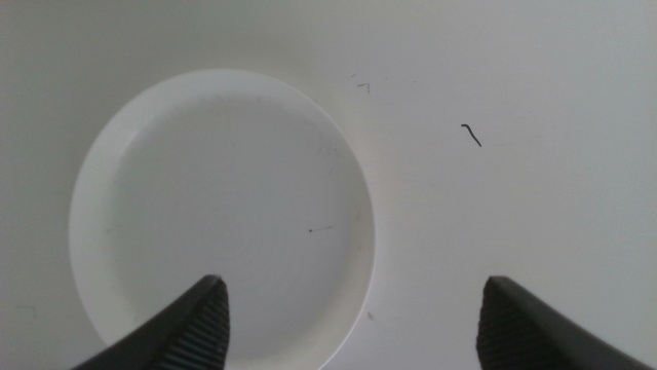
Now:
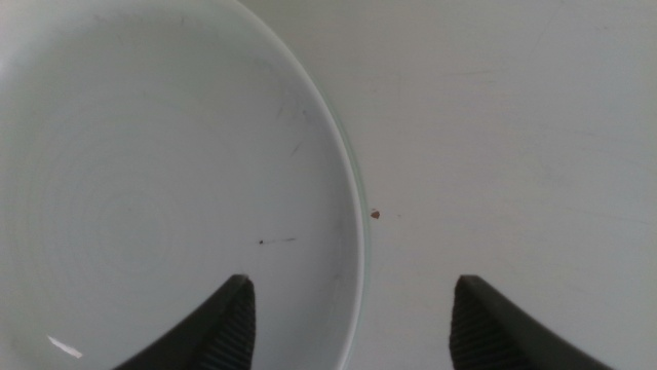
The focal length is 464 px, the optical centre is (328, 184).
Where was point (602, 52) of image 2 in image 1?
out of view
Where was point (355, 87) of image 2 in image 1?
out of view
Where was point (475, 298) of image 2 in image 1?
on the gripper
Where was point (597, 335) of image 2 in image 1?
out of view
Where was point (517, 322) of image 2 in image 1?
on the gripper
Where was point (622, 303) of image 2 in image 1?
out of view
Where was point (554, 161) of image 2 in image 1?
out of view
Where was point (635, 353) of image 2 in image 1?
out of view
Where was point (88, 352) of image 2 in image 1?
out of view
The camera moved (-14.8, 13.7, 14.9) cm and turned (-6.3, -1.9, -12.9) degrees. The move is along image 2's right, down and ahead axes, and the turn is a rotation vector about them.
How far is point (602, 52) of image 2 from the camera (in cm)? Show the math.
In image 1: out of view, so can't triangulate
Depth: about 14.8 cm
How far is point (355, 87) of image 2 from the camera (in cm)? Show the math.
In image 1: out of view, so can't triangulate
Depth: about 16.9 cm
